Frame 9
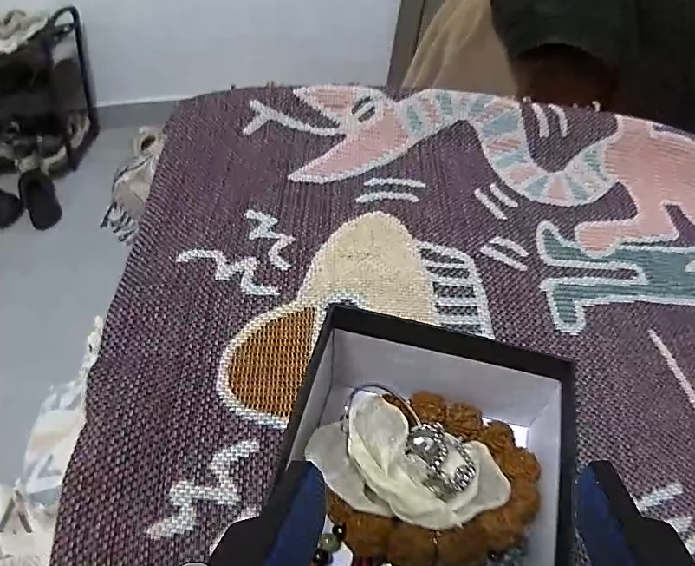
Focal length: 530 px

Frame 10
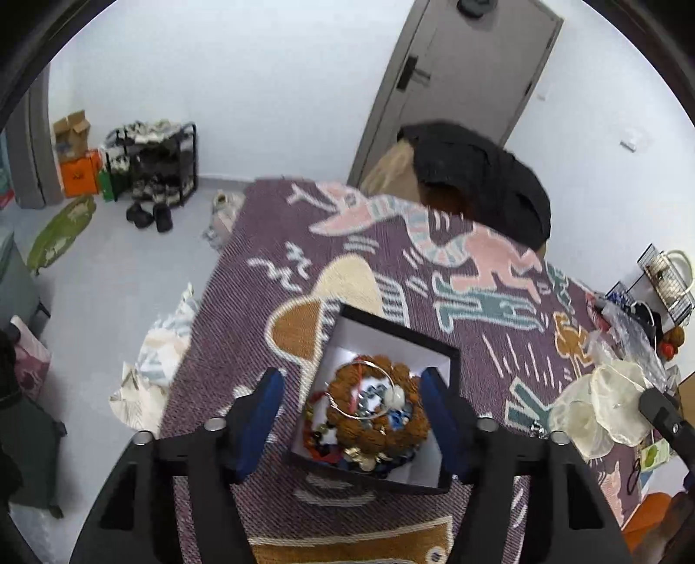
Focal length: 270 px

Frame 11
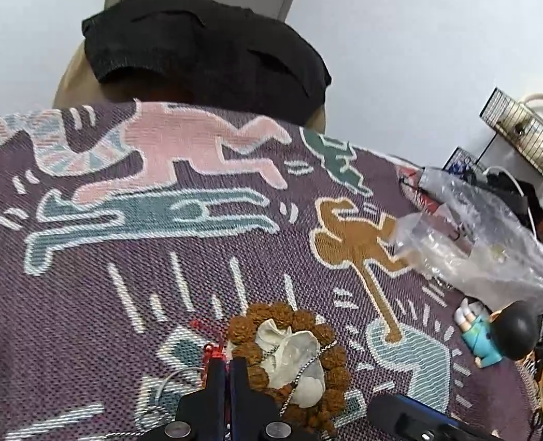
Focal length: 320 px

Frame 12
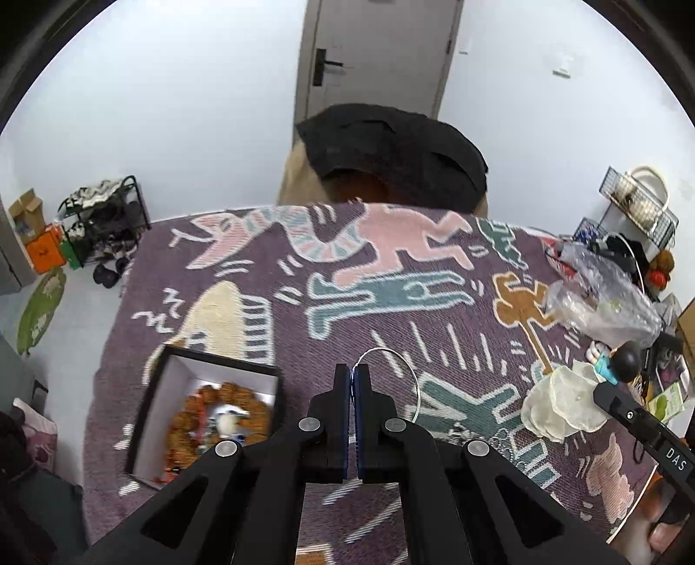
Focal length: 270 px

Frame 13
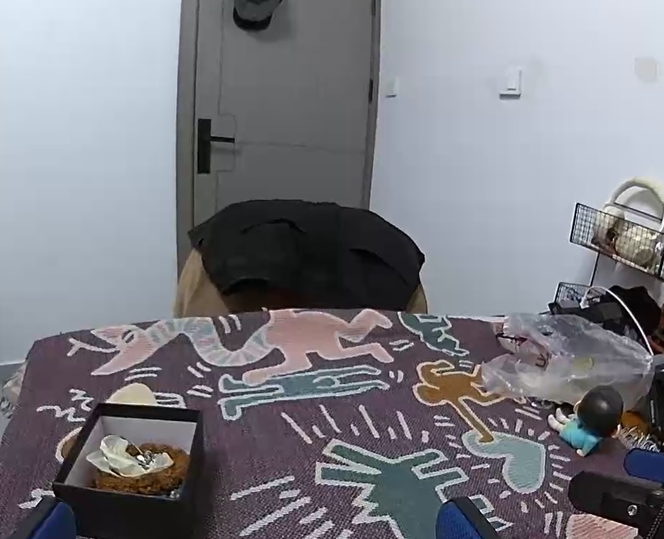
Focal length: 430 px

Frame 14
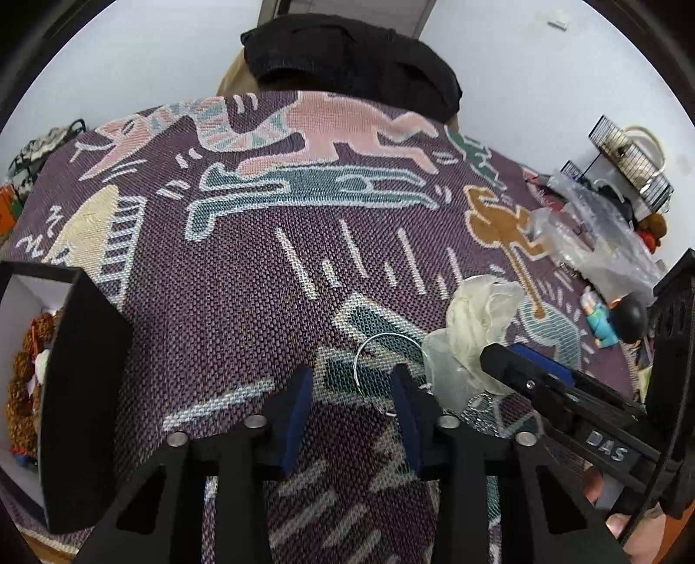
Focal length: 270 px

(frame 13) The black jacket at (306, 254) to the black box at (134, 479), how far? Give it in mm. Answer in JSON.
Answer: {"answer_mm": 646}
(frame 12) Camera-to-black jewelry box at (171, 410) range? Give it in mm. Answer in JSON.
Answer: {"answer_mm": 180}
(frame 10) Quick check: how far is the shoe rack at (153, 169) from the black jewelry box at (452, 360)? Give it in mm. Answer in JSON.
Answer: {"answer_mm": 1779}
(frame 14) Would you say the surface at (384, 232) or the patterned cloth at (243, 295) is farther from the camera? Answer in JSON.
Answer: {"answer": "surface at (384, 232)"}
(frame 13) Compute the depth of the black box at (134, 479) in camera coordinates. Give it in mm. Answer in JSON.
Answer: {"answer_mm": 282}
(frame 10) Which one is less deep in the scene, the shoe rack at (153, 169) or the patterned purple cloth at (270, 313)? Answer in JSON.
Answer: {"answer": "patterned purple cloth"}
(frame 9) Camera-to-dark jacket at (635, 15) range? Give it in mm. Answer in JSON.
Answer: {"answer_mm": 526}
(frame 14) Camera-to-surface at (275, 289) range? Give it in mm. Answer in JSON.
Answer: {"answer_mm": 155}
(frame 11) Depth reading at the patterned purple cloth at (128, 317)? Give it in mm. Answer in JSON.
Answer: {"answer_mm": 186}
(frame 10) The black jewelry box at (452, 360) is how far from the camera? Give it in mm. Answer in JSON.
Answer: {"answer_mm": 202}
